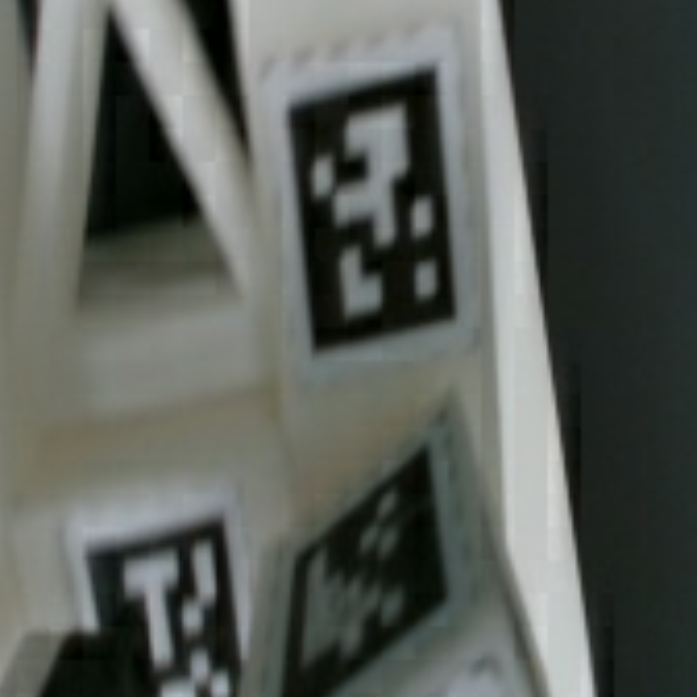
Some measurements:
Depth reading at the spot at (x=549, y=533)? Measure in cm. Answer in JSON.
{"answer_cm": 17.9}
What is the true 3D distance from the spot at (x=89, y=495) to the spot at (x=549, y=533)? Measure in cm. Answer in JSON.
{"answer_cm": 12.5}
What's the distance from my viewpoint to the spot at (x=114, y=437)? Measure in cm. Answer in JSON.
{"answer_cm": 10.2}
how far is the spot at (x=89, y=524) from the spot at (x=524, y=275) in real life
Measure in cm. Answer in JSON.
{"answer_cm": 11.0}
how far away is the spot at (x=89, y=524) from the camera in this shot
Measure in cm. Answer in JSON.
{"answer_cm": 9.7}
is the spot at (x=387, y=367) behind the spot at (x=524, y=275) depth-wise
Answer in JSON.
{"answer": false}
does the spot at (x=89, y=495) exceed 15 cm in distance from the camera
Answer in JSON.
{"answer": false}
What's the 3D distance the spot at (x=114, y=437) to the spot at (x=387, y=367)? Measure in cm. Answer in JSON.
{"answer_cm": 4.2}
